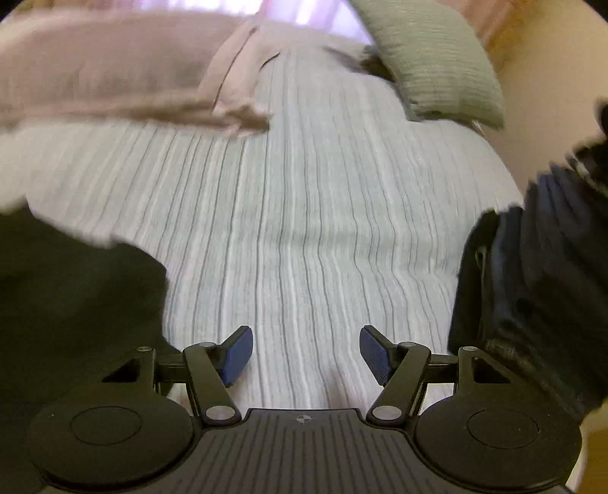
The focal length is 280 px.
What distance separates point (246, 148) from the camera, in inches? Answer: 13.9 inches
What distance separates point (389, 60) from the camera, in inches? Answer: 19.1 inches
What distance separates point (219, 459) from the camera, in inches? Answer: 1.7 inches
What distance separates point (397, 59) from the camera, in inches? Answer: 18.5 inches
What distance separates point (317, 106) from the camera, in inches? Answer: 17.6 inches
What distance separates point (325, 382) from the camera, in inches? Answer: 9.5 inches
